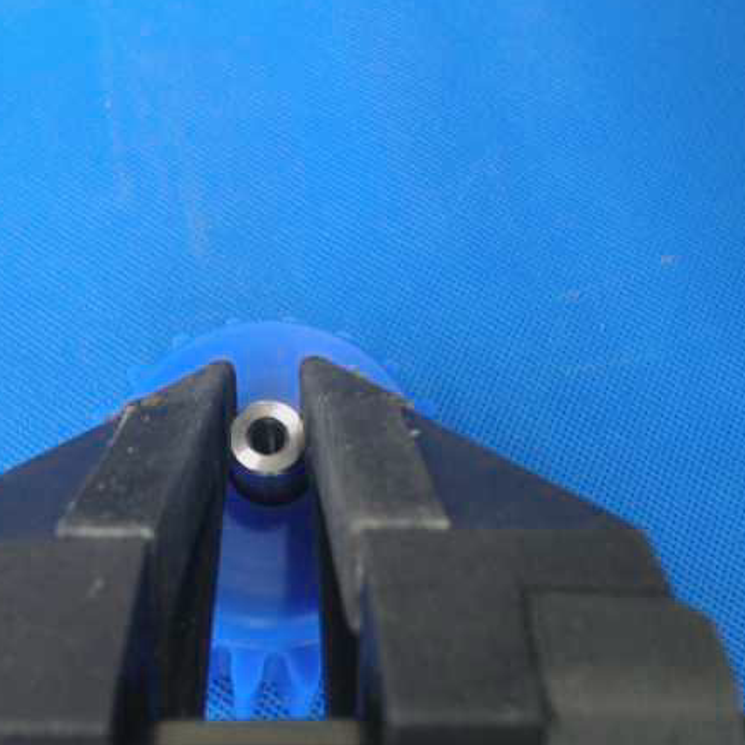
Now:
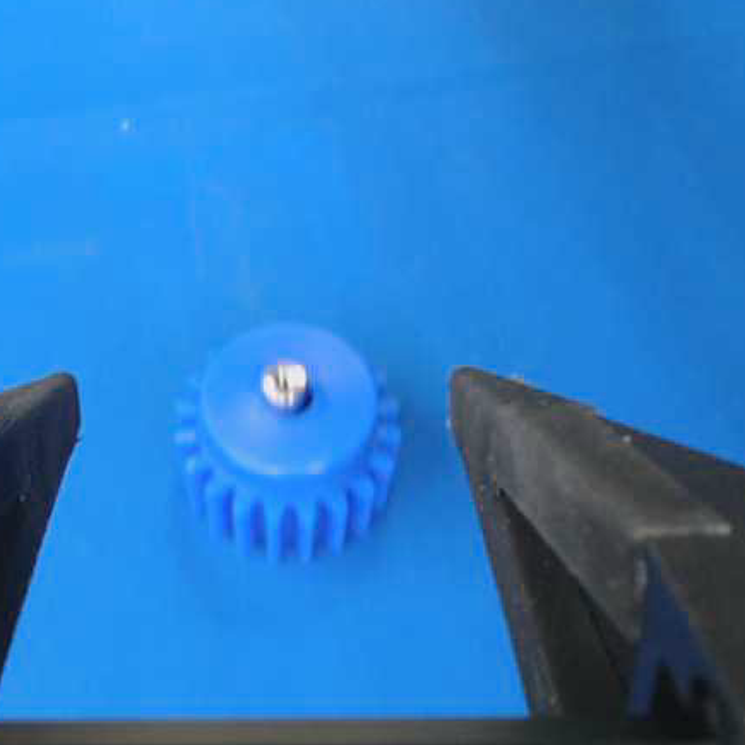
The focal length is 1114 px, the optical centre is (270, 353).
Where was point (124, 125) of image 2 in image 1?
out of view
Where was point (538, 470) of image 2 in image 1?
on the gripper
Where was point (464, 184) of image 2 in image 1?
[533, 55]
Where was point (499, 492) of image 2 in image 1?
on the gripper
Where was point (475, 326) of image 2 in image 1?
[560, 291]
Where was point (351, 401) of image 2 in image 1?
hidden
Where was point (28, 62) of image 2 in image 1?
out of view
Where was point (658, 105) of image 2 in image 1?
out of view
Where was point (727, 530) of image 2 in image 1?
on the gripper
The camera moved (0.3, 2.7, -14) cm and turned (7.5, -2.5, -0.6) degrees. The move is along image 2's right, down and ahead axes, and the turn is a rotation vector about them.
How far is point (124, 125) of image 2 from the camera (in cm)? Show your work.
Same point in image 1: out of view, so can't triangulate
Estimated depth ≈ 41.8 cm
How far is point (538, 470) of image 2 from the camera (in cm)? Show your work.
Same point in image 1: it moves with the camera, so can't triangulate
Estimated depth ≈ 11.6 cm
